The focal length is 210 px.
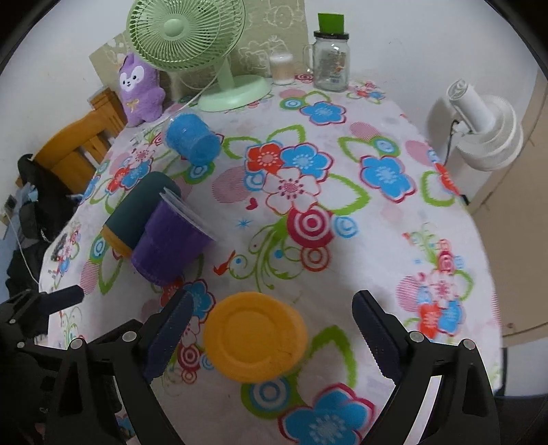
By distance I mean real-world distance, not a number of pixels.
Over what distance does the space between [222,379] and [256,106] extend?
0.444m

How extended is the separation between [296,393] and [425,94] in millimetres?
833

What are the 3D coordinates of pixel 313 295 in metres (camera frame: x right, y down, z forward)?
(0.039, 0.057, 0.190)

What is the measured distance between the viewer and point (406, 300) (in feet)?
0.562

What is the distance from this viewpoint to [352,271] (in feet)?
0.638

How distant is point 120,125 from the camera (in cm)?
46.9

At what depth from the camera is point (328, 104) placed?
34.5 centimetres

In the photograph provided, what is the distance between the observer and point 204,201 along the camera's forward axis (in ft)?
0.858

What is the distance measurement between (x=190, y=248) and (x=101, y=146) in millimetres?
718

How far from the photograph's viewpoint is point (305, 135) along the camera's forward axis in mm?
301

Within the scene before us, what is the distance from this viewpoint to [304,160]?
0.273m

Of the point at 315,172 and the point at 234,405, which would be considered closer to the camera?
the point at 234,405

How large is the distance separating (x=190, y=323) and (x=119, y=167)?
1.249ft

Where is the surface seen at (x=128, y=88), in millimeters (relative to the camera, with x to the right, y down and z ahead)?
(-363, -369, 340)

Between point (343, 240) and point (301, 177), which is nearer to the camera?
point (343, 240)

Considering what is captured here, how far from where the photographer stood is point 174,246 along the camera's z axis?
177 millimetres

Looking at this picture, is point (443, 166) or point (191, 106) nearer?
point (443, 166)

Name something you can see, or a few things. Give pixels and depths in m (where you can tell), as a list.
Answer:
- green desk fan (205,51)
- purple plush toy (140,91): 0.356 m
- green lid (331,24)
- white fan (483,134)
- orange cup (254,335): 0.104 m
